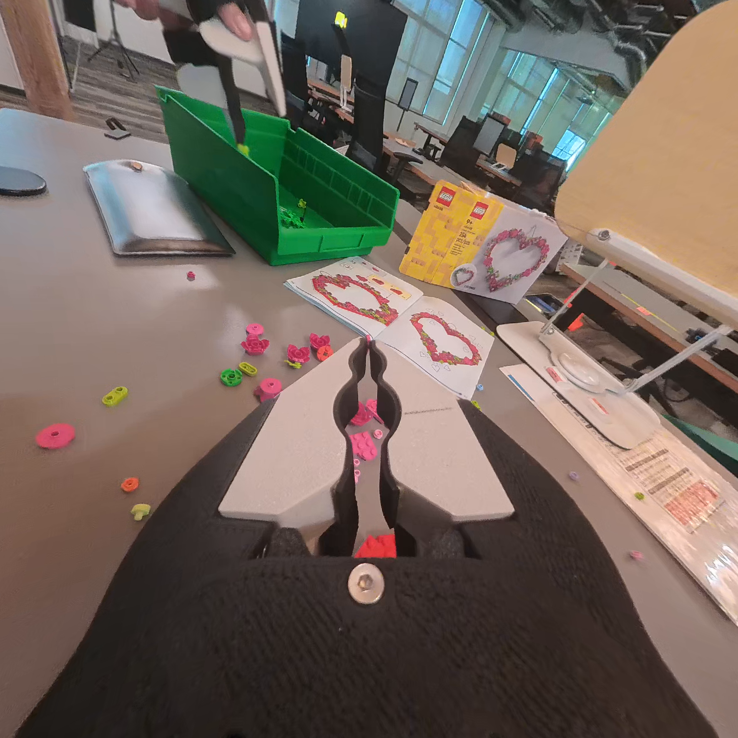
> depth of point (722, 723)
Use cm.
Point (722, 723) sits about 19.1 cm away.
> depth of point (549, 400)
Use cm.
Point (549, 400) sits about 38.2 cm away.
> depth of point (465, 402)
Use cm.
Point (465, 402) sits about 9.5 cm away.
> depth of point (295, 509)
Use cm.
Point (295, 509) sits about 6.5 cm away.
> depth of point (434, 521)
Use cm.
Point (434, 521) sits about 6.6 cm away.
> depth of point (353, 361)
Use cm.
Point (353, 361) sits about 11.8 cm away.
